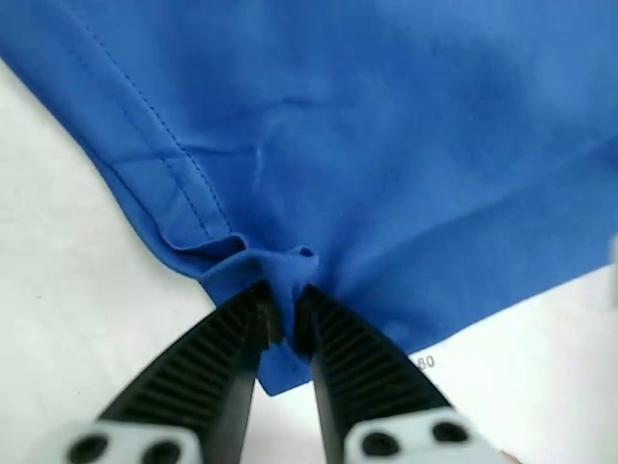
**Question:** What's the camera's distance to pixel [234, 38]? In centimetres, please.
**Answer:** 12.4

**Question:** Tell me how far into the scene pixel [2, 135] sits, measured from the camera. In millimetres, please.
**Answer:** 141

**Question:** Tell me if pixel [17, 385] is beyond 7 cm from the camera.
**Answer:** yes

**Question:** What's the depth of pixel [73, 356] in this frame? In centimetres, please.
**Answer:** 16.8

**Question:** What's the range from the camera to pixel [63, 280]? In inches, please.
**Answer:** 6.2

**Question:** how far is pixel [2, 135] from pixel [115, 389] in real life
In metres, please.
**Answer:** 0.101

